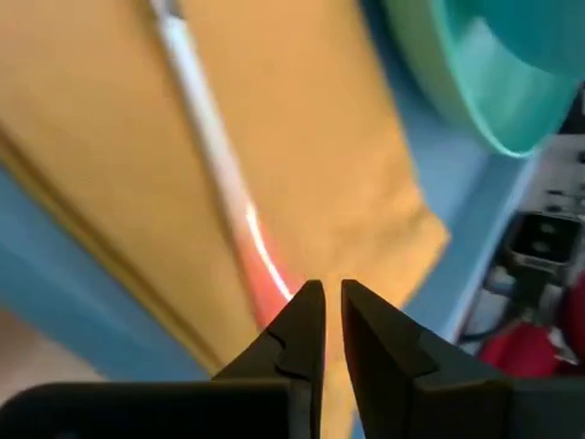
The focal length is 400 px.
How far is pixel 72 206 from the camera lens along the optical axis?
8.6 cm

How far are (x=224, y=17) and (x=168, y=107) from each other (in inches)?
1.21

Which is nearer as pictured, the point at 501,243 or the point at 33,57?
the point at 33,57

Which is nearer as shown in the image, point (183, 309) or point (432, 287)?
point (183, 309)

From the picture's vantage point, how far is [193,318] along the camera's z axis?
113 mm

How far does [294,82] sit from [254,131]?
2.3 centimetres

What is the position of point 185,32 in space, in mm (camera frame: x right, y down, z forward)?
(-27, -47, 100)

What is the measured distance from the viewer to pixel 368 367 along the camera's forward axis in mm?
79

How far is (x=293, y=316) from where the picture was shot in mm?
82

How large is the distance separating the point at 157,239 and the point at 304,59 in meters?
0.075

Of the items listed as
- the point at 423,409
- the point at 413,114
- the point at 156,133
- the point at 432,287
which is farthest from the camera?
the point at 432,287

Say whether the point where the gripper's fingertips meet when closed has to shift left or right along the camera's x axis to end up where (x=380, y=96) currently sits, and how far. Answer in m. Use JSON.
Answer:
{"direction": "right", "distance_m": 0.026}

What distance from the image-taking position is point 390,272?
17.3cm

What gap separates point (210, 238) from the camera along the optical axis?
114mm

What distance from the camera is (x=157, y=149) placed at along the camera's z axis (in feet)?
0.323

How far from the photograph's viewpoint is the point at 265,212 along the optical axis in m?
0.127

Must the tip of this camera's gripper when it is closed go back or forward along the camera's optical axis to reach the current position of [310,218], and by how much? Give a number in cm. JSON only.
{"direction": "forward", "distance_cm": 3.3}

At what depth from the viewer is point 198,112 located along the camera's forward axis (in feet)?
0.344

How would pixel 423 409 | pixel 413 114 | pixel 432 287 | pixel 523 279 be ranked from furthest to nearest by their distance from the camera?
pixel 523 279
pixel 432 287
pixel 413 114
pixel 423 409

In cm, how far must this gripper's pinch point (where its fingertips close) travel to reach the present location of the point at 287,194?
3.9

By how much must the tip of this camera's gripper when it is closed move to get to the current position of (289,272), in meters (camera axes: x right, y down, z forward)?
(-0.011, -0.002, 0.029)

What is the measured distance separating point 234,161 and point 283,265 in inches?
1.59

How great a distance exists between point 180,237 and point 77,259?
2.7 centimetres

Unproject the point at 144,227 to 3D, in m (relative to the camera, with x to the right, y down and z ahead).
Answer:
(-0.037, 0.002, 0.098)

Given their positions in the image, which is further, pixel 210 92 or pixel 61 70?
pixel 210 92

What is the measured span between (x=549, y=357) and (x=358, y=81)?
0.708 m

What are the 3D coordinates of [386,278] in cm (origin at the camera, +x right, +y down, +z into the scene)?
(4.1, 2.6, 17.3)
